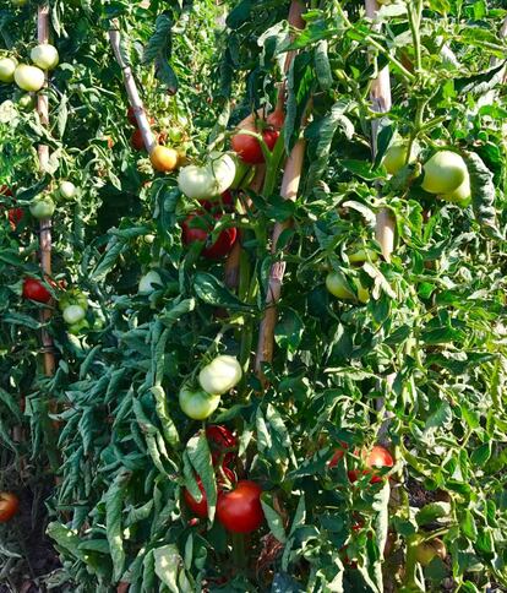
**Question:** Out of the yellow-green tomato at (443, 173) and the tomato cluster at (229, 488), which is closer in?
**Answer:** the yellow-green tomato

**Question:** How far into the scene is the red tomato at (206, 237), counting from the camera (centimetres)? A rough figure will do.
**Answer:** 164 centimetres

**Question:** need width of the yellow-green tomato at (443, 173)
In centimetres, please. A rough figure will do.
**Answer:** 6 centimetres

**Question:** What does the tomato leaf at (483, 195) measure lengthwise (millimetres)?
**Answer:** 113 millimetres

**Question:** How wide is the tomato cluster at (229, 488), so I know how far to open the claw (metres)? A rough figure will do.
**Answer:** 0.11 metres

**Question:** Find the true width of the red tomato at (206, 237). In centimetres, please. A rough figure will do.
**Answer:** 8 centimetres

